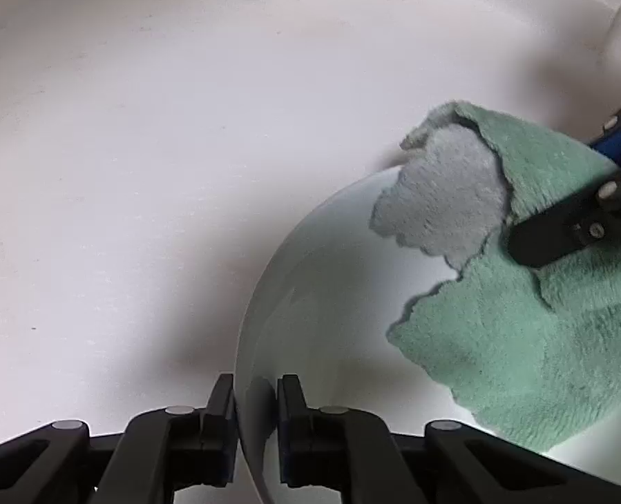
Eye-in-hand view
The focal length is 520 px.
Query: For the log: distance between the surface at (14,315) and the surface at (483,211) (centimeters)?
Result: 22.9 centimeters
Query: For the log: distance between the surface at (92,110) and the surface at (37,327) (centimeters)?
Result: 16.1 centimeters
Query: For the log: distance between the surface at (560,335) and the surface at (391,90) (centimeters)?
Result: 21.1 centimeters
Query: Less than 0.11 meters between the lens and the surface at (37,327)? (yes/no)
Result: no
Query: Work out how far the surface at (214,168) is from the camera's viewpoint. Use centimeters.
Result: 29.3 centimeters from the camera.
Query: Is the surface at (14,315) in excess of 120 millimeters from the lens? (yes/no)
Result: yes
